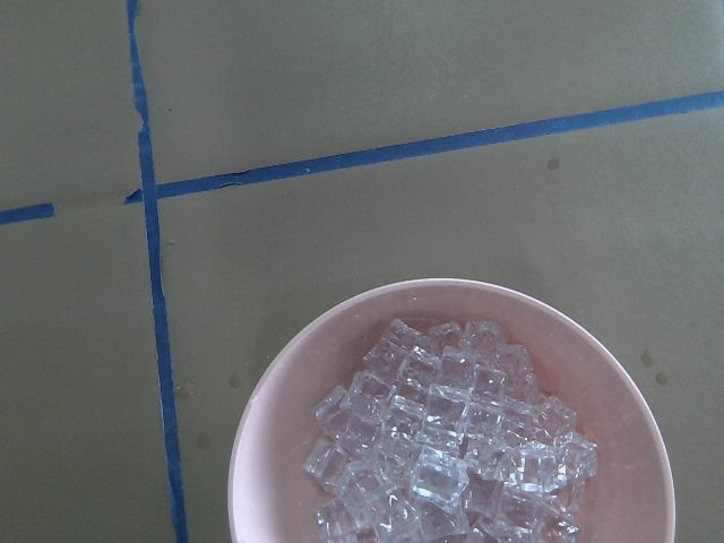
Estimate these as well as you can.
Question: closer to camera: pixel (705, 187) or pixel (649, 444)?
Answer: Pixel (649, 444).

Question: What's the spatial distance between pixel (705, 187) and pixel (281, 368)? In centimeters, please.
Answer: Around 28.8 centimeters.

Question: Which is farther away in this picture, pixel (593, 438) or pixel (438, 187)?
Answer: Pixel (438, 187).

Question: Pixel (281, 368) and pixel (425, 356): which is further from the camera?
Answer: Pixel (425, 356).

